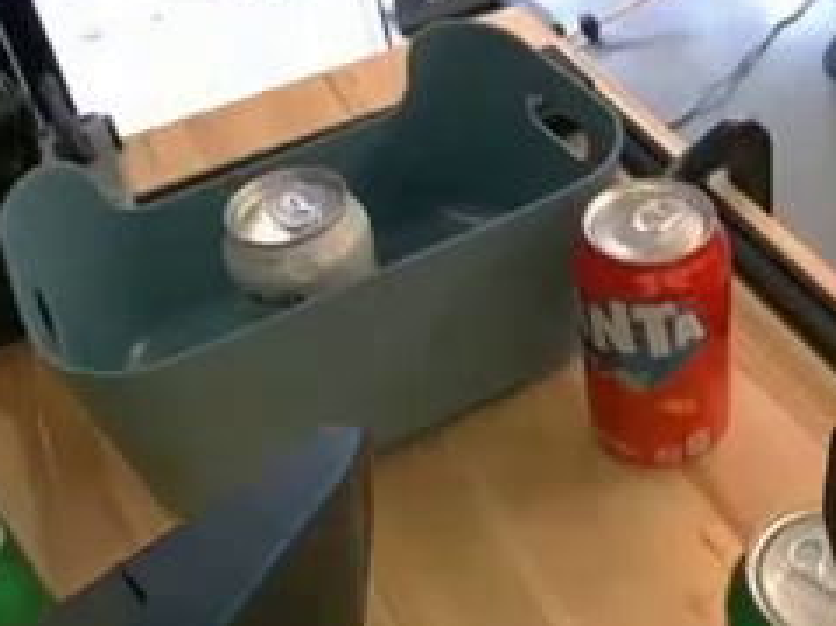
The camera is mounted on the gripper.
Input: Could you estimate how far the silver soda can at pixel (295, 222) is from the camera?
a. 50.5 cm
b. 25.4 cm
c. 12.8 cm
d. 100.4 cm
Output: a
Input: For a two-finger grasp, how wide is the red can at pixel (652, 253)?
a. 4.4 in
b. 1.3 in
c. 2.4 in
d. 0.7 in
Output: c
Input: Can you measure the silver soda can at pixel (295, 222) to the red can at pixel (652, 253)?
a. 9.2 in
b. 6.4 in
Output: b
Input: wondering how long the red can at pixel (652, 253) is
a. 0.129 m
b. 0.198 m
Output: a
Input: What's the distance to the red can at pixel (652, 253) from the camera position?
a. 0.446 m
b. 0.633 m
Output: a
